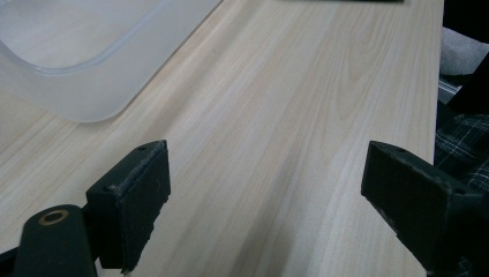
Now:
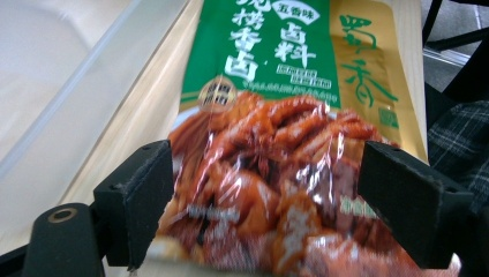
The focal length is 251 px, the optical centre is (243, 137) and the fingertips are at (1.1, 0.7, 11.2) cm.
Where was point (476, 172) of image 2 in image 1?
[476, 170]
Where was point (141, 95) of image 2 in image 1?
[192, 47]
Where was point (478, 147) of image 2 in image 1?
[478, 153]
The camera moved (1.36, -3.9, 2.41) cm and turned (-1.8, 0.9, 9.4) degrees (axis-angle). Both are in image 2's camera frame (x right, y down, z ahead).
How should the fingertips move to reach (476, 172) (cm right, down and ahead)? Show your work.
Same point in image 1: (476, 170)
Lens distortion: small
Corrected for the turn = (476, 170) rotated by (1.8, -0.9, -9.4) degrees = (470, 124)
Shift in y = 124 - 172 = -48 px
Pixels from centre = 124 - 137 = -13 px
Depth = (focal length × move down - pixels from centre × move ahead) / shift = (251 × (-3.9) - (-13) × 2.41) / (-48) = (-978.9 - (-31.33)) / (-48) = -947.57 / (-48) = 19.7 cm
Right of the camera ≈ 18.6 cm
Down from the camera ≈ 2.8 cm
From the fingertips = (right, down, depth) - fingertips = (18.6, 2.8, 19.7) - (1.1, 0.7, 11.2) = (17.5, 2.1, 8.5) cm
Between the fingers? no
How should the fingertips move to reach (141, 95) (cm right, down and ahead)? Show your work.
Same point in image 1: (192, 47)
Lens distortion: small
Corrected for the turn = (192, 47) rotated by (1.8, -0.9, -9.4) degrees = (172, 48)
Shift in y = 48 - 95 = -47 px
Pixels from centre = 48 - 137 = -89 px
Depth = (focal length × move down - pixels from centre × move ahead) / shift = (251 × (-3.9) - (-89) × 2.41) / (-47) = (-978.9 - (-214.49)) / (-47) = -764.41 / (-47) = 16.3 cm
Right of the camera = (x - centre x) × depth / focal length = (141 - 243) × 16.3 / 251 = -6.6 cm
Down from the camera = (y - centre y) × depth / focal length = (95 - 137) × 16.3 / 251 = -2.7 cm
From the fingertips = (right, down, depth) - fingertips = (-6.6, -2.7, 16.3) - (1.1, 0.7, 11.2) = (-7.7, -3.4, 5.1) cm
Between the fingers? no
